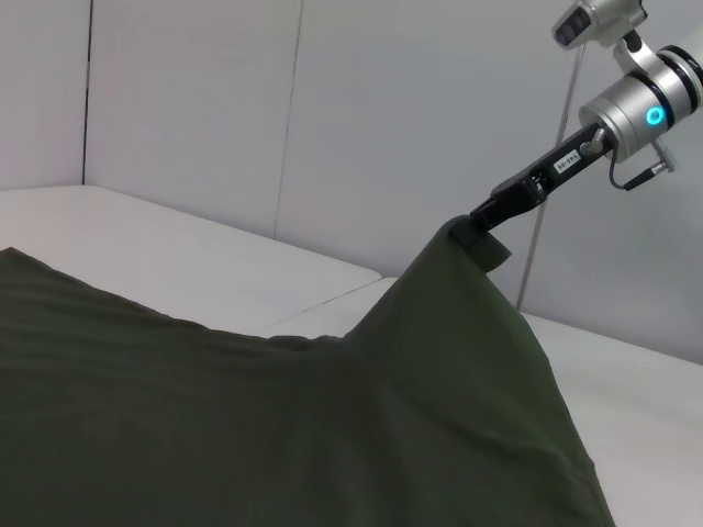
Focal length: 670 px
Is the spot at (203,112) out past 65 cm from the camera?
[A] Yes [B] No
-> [A] Yes
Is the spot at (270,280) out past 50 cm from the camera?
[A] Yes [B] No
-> [A] Yes
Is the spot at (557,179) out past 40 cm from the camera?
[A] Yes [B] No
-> [A] Yes
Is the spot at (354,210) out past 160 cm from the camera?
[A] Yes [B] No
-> [B] No
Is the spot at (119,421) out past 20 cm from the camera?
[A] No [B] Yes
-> [B] Yes
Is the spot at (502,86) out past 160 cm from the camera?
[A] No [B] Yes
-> [A] No
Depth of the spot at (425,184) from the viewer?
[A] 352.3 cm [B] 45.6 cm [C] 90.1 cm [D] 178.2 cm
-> [C] 90.1 cm
